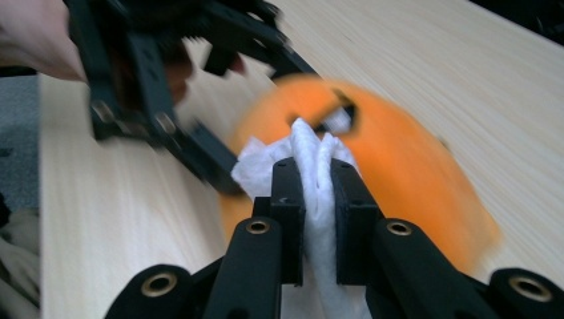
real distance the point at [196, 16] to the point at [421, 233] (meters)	0.15
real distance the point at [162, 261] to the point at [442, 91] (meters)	0.31
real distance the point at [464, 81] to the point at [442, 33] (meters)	0.11
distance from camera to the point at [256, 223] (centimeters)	7
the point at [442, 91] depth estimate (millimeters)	308
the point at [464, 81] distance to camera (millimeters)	322
